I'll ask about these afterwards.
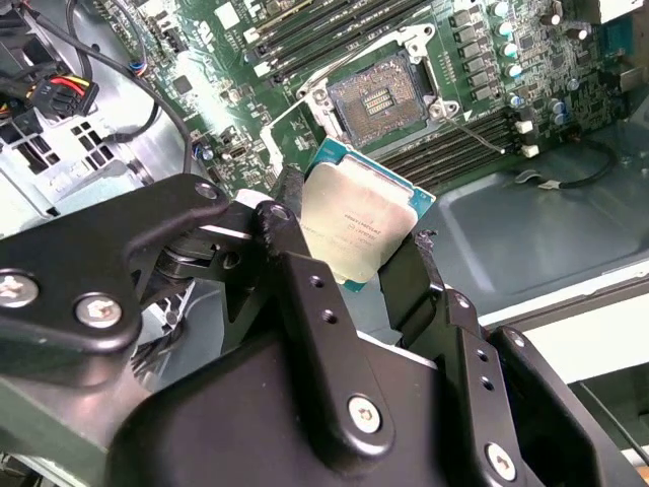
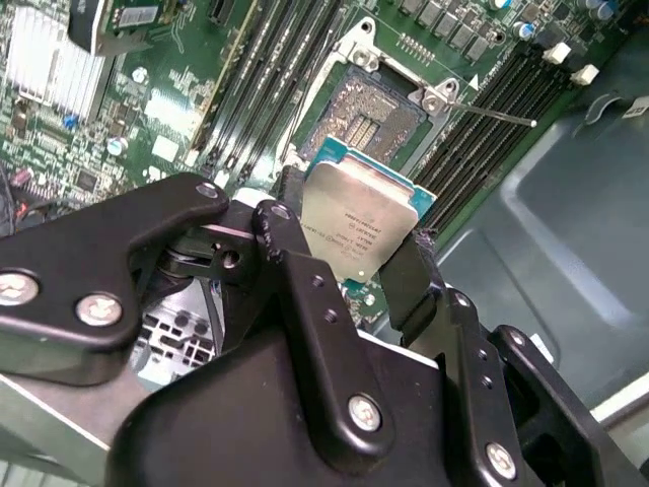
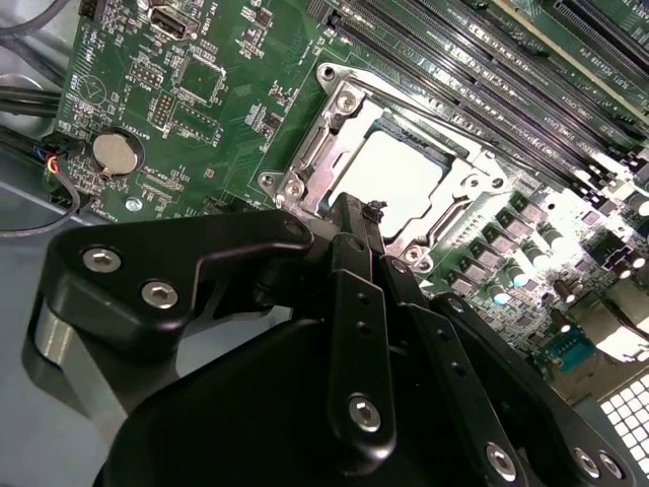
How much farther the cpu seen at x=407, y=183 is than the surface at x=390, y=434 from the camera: 12.1 centimeters.
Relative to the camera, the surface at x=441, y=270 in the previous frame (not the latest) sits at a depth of 26.6 centimeters.
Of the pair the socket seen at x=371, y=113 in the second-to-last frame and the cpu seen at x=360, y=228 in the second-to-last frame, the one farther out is the socket.
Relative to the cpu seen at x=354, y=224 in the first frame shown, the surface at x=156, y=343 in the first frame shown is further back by 16.8 centimeters.
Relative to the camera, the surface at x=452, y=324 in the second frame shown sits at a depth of 10.5 centimeters.
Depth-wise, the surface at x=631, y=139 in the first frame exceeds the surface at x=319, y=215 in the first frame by 10.7 centimeters.
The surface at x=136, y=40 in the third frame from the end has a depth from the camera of 27.0 centimeters.
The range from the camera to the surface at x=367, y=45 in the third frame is 15.8 centimeters.
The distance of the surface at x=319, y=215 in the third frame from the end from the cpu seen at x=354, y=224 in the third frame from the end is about 1.3 centimeters.
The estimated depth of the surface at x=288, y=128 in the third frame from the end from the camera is 30.2 centimeters.
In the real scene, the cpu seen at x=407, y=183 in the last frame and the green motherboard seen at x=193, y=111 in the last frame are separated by 10.1 centimeters, point to point.
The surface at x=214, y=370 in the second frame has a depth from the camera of 6.4 centimeters.
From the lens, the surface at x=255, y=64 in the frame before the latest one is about 21.2 centimeters away.
